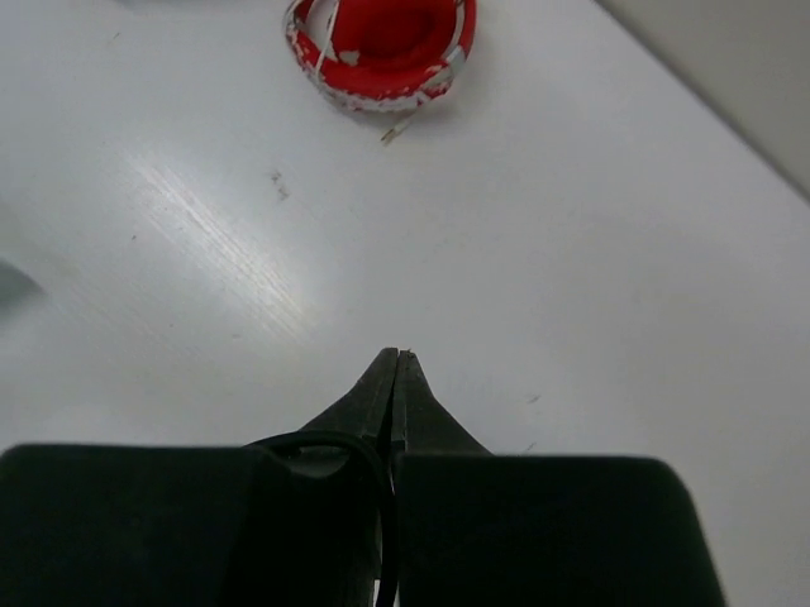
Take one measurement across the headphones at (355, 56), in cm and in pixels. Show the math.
Physical size ≈ 12.7 cm
Edge pixels: (295, 56), (467, 56)
Size in the image = 467 - 295 = 172 px
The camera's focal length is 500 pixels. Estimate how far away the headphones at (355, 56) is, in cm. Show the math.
Distance from the camera = focal length · physical size / size in the image = 500 · 12.7 / 172 = 36.9 cm
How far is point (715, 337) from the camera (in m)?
0.411
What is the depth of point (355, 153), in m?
0.396
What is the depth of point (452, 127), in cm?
40.6
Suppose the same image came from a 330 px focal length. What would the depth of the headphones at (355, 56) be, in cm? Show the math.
Distance from the camera = focal length · physical size / size in the image = 330 · 12.7 / 172 = 24.4 cm
